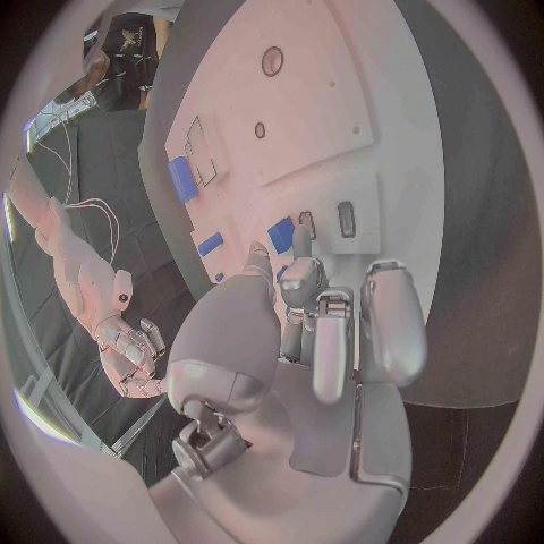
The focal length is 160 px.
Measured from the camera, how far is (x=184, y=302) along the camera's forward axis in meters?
1.14

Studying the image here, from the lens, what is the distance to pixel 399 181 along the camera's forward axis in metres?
0.08

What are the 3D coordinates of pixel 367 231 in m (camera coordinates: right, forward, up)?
(0.074, 0.105, 0.027)

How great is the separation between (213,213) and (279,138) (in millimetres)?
160

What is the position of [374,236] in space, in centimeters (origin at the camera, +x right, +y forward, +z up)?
(7.9, 10.3, 2.4)

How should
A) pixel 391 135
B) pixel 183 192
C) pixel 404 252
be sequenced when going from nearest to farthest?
pixel 391 135 → pixel 404 252 → pixel 183 192

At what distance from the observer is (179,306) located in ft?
3.62

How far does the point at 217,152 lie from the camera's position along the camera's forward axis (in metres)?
0.15

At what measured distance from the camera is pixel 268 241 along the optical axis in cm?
18.7

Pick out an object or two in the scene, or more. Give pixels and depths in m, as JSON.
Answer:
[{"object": "small blue peg", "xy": [281, 235], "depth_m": 0.135}]

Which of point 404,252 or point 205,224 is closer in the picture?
point 404,252

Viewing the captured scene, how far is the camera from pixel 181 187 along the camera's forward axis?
0.681ft

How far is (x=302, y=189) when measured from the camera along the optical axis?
0.13 m

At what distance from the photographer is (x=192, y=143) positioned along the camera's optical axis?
0.16m

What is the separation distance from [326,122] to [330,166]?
0.091 feet

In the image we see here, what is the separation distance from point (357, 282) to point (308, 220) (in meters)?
0.07

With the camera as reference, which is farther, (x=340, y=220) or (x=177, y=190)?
(x=177, y=190)

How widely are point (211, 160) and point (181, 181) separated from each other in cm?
9.3
